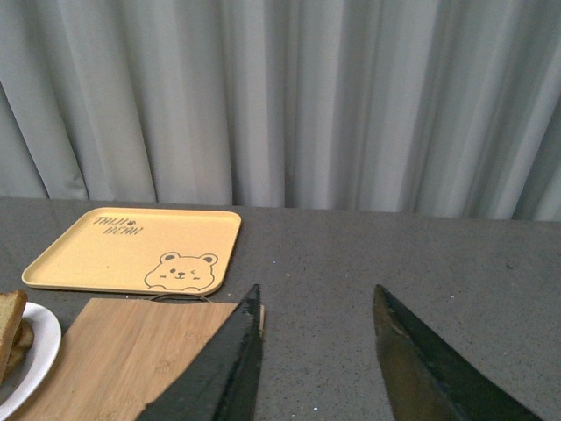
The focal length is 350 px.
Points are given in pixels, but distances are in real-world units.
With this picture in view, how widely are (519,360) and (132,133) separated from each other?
2.311ft

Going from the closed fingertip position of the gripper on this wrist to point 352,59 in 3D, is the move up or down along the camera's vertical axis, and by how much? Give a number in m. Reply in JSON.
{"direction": "up", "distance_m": 0.293}

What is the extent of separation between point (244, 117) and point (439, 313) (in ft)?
1.524

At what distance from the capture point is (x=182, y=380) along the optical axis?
0.212ft

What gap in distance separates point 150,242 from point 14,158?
1.209 feet

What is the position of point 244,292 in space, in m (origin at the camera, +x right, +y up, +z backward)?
(-0.053, -0.114, -0.514)

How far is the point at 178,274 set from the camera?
54.2cm

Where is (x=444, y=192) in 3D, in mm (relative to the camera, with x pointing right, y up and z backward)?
(334, 45, -709)

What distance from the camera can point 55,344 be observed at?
402 mm

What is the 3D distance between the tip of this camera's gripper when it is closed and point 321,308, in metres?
0.402

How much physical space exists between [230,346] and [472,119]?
26.71 inches

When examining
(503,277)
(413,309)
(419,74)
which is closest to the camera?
(413,309)

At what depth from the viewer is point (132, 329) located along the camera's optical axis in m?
0.436

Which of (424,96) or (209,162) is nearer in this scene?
(424,96)

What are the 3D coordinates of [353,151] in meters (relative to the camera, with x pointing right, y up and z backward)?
(0.146, 0.127, -0.700)

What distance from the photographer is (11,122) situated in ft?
2.212

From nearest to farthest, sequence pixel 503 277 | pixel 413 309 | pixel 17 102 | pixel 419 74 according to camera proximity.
1. pixel 413 309
2. pixel 503 277
3. pixel 419 74
4. pixel 17 102

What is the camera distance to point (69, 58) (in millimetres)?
607

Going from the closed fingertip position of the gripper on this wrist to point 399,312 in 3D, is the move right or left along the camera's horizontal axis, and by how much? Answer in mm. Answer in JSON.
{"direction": "right", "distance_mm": 21}

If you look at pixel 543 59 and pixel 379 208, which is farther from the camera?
pixel 379 208

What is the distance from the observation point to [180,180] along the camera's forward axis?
72.2 centimetres

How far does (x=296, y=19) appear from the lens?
584 mm

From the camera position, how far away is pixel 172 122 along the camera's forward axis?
0.654 m

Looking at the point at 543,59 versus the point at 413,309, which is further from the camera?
the point at 543,59

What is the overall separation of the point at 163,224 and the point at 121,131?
192mm

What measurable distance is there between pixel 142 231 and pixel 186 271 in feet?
0.535

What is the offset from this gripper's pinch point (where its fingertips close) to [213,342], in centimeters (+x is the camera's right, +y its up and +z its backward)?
(-2.2, -0.5, 2.6)
